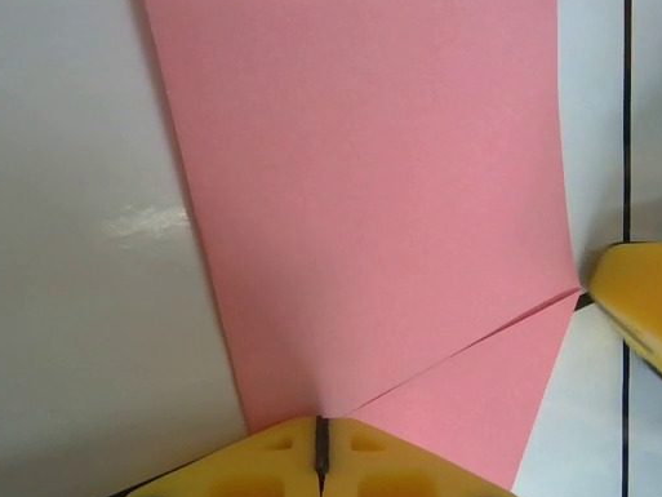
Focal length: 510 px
(1) What is the distance between pixel x=164, y=26 and pixel x=5, y=319, measured point to point (inches)? A rough figure will do.
Solution: 2 inches
(2) So is pixel x=164, y=26 further from the camera than 2 inches, would you say?
(A) Yes
(B) No
Solution: (A)
(3) Pixel x=391, y=369 or pixel x=161, y=243, which one's closer?
(A) pixel x=391, y=369
(B) pixel x=161, y=243
Solution: (B)
(4) what is distance of pixel x=183, y=344 to the camera
(A) 4 inches
(B) 2 inches
(C) 3 inches
Solution: (C)
(5) What is the true 3D distance from pixel x=161, y=243 to pixel x=203, y=380 (inches)? A rough figure will do.
Solution: 1 inch
(6) Am I right that pixel x=5, y=319 is closer to the camera than pixel x=647, y=167, or not?
(A) Yes
(B) No
Solution: (A)
(7) Tell me the distance from the camera to pixel x=203, y=380.
(A) 3 inches
(B) 7 inches
(C) 2 inches
(D) 5 inches
Solution: (A)
